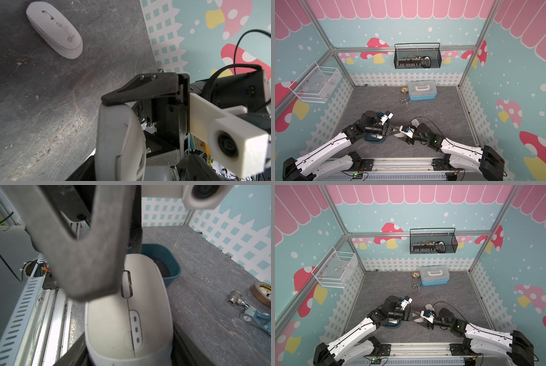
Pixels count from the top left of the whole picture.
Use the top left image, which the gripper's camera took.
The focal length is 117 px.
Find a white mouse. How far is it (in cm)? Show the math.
Location: (54, 30)
Opposite edges: (44, 39), (66, 18)
Size in the image = √((66 - 44)² + (39 - 18)²) = 30 px
Real size ≈ 5.7 cm
Depth = focal length × real size / size in the image = 117 × 5.7 / 30 = 22.2 cm
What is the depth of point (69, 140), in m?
0.24
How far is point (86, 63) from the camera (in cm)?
28.7
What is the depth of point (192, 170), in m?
0.09
